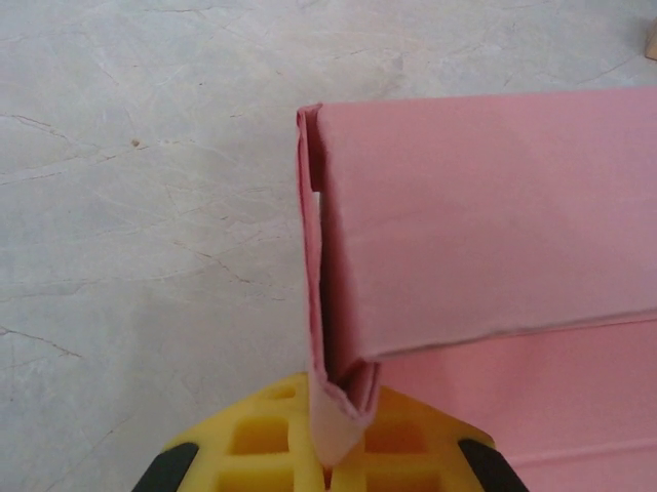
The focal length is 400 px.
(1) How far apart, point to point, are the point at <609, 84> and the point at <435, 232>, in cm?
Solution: They're about 20.9 cm apart.
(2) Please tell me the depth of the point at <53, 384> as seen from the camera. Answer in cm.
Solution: It's roughly 13.3 cm from the lens.
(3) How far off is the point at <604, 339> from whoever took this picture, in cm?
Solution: The depth is 14.5 cm.
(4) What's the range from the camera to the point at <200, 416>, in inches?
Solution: 5.1 in, roughly.
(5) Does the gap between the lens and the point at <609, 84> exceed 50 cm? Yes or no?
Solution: No.
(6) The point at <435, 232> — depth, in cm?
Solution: Roughly 7.4 cm from the viewpoint.
